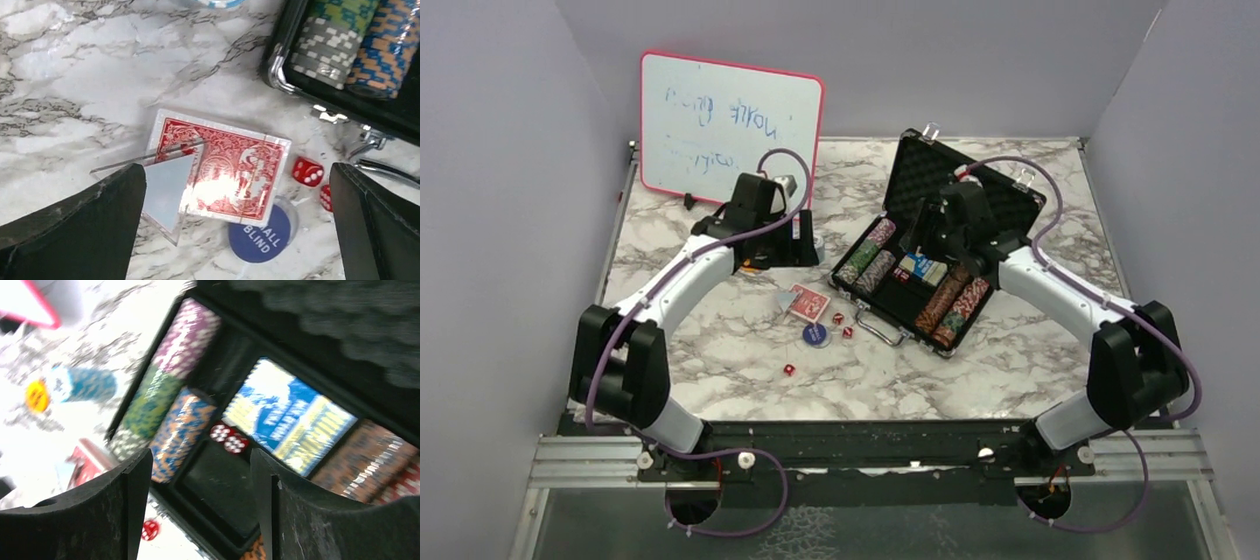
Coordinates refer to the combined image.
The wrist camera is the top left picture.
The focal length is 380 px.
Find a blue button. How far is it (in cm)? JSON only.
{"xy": [261, 235], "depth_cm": 28.3}
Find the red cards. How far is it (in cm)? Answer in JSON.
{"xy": [242, 159], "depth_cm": 24.8}
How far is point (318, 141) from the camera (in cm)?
29.5
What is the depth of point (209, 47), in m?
0.248
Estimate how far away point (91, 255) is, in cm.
9.8
